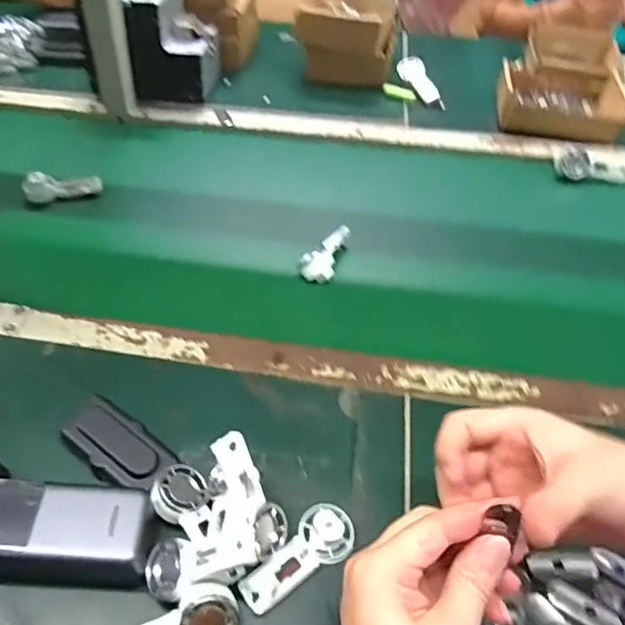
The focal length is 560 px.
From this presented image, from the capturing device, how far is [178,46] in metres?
0.800

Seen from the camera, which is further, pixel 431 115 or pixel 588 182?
pixel 431 115

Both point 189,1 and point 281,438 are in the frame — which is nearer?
point 281,438

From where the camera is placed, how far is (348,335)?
25.33 inches

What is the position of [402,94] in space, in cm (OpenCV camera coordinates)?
(13.7, -34.4, 89.5)

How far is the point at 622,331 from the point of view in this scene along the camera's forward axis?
26.17 inches

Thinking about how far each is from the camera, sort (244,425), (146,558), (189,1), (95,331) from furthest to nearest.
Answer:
(189,1), (95,331), (244,425), (146,558)

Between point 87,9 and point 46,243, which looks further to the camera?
point 87,9

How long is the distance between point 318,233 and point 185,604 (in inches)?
17.48

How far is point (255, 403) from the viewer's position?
500mm

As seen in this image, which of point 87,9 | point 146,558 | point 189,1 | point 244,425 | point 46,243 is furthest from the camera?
point 189,1

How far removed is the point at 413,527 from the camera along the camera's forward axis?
0.988 feet

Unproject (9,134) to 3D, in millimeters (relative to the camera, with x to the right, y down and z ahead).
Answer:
(-445, -260, 788)

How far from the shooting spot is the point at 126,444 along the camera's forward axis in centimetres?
44.4

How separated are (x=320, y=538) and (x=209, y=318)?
274 millimetres

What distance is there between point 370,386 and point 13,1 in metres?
1.011

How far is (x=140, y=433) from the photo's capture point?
1.492 feet

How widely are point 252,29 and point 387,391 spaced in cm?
77.0

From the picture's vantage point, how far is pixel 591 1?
3.317ft

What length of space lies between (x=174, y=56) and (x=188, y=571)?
699 millimetres

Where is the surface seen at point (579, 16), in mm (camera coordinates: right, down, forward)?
(469, -527, 1035)

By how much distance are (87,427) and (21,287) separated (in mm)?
216

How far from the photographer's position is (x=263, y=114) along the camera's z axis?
852 mm
